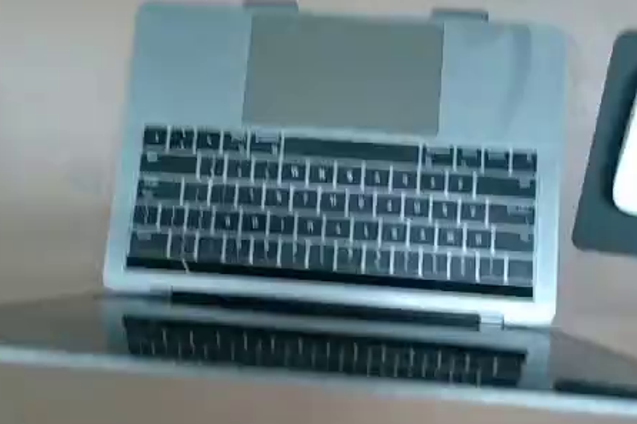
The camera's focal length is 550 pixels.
the grey laptop at [316, 157] width, estimated	20.2 centimeters.
the grey laptop at [316, 157] longest visible dimension	30.2 centimeters.
